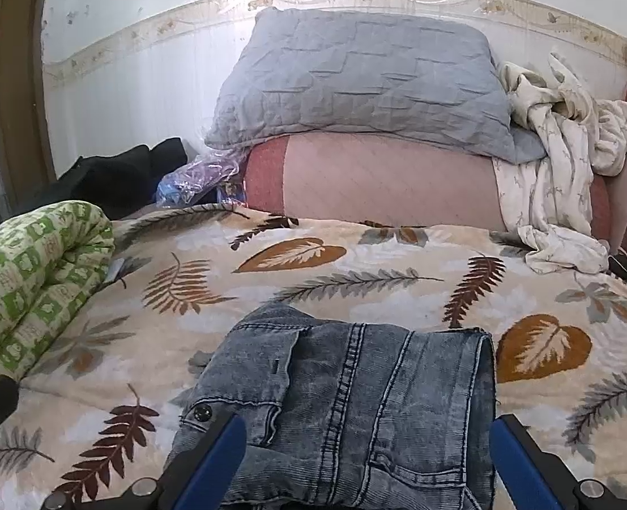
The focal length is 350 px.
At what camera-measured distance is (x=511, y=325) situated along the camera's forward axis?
15.00 inches

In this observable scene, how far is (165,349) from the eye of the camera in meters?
0.377

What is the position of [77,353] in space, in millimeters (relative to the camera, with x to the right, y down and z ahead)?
(-316, 109, 369)

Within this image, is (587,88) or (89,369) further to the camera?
(587,88)

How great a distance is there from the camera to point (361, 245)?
1.927 ft

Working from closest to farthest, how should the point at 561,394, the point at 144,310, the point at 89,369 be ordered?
1. the point at 561,394
2. the point at 89,369
3. the point at 144,310

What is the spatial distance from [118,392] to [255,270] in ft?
0.911

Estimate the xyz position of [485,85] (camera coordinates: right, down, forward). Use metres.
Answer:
(0.301, -0.335, 0.545)

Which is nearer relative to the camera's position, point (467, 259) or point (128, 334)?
point (128, 334)

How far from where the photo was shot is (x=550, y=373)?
0.993 feet

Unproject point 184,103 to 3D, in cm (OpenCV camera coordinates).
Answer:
(-39.1, -46.1, 92.6)

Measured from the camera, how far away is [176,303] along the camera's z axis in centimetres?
46.4

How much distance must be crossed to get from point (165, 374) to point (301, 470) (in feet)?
0.778

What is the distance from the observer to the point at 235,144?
701mm

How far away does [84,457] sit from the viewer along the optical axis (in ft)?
0.777

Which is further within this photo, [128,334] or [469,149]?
[469,149]

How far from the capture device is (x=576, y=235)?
497mm

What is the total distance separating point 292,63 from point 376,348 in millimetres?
600

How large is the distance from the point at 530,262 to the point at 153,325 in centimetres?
59.3

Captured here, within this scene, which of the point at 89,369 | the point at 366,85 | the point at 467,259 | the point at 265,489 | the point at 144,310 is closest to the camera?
the point at 265,489

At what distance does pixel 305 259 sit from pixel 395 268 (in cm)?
14.2

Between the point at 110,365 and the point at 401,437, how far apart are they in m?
0.339

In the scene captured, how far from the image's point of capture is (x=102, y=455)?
24.2cm
